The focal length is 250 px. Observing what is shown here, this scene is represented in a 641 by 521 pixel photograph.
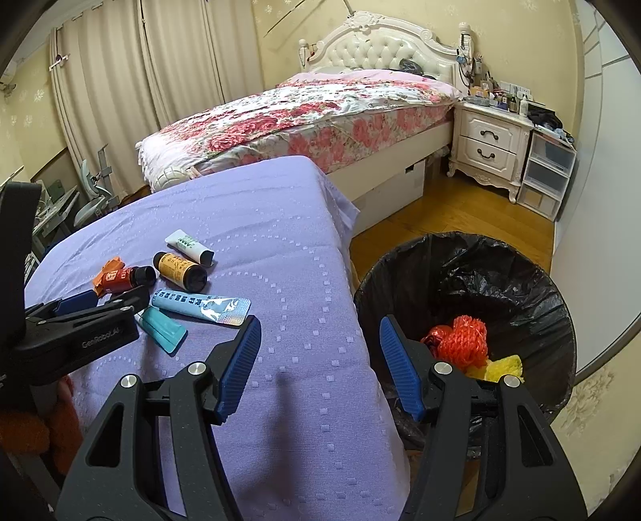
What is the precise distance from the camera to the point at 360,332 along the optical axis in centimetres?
14.6

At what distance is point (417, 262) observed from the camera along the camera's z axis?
299 millimetres

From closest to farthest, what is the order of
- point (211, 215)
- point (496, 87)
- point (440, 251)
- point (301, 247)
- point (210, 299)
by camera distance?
point (210, 299) < point (301, 247) < point (211, 215) < point (440, 251) < point (496, 87)

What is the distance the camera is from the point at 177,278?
174 mm

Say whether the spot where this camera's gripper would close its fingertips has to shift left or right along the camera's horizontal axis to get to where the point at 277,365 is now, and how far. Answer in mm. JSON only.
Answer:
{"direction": "left", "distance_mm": 26}

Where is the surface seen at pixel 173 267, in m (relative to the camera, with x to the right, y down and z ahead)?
(-0.123, 0.008, 0.179)

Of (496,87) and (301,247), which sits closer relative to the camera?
(301,247)

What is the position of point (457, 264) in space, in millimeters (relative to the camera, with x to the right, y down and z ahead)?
(182, 8, 295)

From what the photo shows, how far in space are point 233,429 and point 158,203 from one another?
14.57 inches

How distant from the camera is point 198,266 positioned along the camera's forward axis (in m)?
0.18

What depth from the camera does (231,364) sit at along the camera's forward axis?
7.7 cm

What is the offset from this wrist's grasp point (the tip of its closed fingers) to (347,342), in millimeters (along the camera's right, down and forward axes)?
(14, 12, 9)

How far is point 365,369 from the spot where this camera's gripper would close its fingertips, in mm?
35

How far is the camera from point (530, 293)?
22.8cm

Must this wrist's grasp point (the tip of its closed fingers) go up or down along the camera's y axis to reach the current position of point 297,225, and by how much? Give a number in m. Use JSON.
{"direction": "up", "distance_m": 0.067}

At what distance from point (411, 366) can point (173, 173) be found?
54.7cm

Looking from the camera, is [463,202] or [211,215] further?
[463,202]

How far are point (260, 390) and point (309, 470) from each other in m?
0.05

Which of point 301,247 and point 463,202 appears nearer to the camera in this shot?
point 301,247

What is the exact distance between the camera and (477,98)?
44.91 inches

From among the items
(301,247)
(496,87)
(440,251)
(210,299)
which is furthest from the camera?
(496,87)

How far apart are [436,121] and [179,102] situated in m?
2.54

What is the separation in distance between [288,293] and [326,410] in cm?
8.5

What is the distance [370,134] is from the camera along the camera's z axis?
2.795 ft

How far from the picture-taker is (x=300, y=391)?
4.70 inches

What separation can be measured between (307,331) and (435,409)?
97mm

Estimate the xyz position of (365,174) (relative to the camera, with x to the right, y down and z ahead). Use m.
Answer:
(0.179, -0.340, 0.957)
